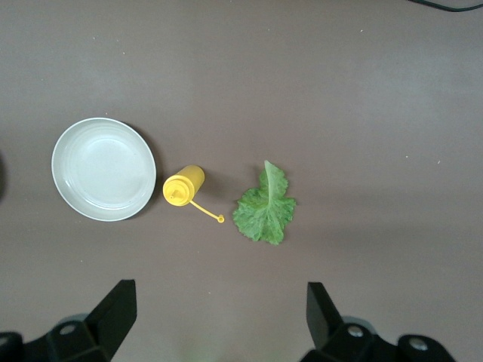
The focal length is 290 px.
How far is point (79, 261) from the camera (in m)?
0.613
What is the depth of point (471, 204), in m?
0.582
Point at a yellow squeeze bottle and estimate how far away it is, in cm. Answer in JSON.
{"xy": [182, 186], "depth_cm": 42.3}
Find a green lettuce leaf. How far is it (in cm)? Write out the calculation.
Pixel: (262, 215)
Opposite edges: (249, 237), (286, 179)
Size in the image = sqrt((286 - 249)**2 + (237 - 179)**2) = 69 px
Physical size ~ 13.8 cm
Distance = focal length * physical size / size in the image = 290 * 13.8 / 69 = 58.0 cm
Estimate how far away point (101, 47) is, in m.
0.530
